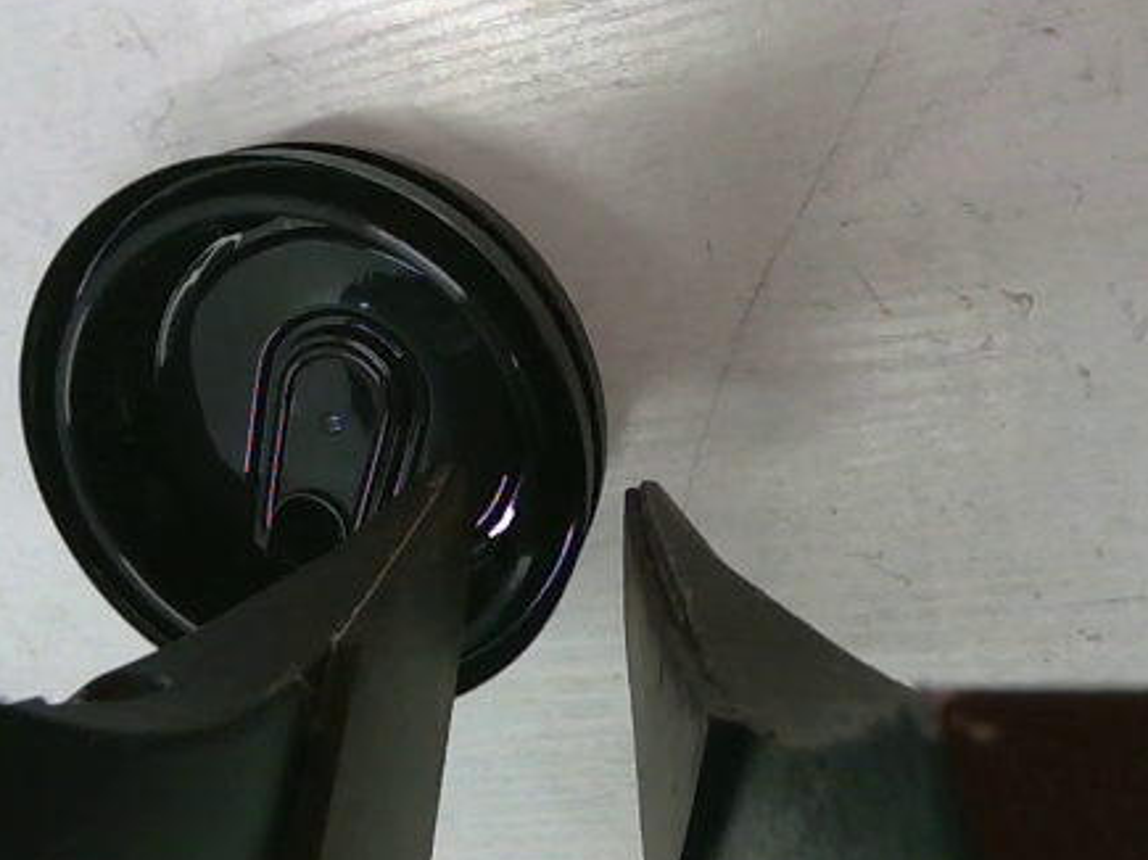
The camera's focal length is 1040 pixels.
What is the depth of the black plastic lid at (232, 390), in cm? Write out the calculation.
Actual size ≈ 9.3 cm
Endpoints: (22, 356), (602, 452)
Apparent size = √((602 − 22)² + (452 − 356)²) = 588 px
Distance from the camera = focal length × actual size / apparent size = 1040 × 9.3 / 588 = 16.4 cm
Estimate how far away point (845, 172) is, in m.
0.157
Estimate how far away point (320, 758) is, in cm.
6.8
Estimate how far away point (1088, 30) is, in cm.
14.4
